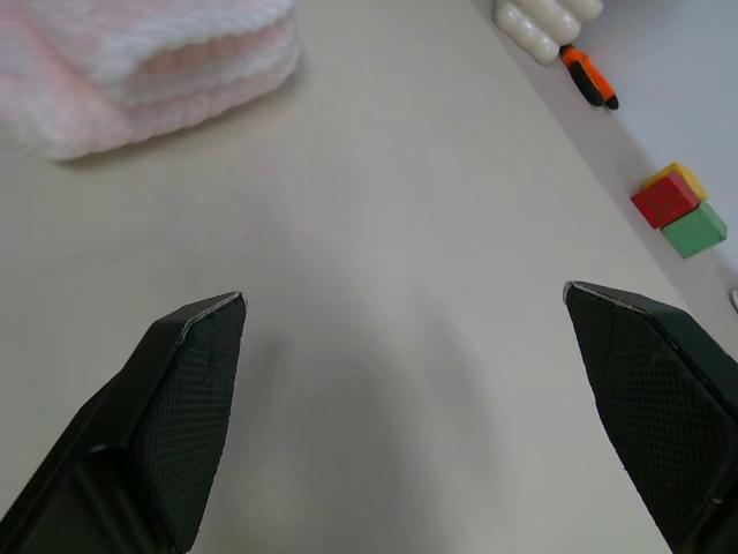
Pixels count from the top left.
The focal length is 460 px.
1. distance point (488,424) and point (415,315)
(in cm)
around 5.5 centimeters
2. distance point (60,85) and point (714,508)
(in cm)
around 19.6 centimeters
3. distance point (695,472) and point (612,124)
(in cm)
around 61.4 centimeters
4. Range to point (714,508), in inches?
around 2.4 inches
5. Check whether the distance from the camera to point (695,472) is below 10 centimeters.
yes
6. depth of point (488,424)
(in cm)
around 19.2 centimeters
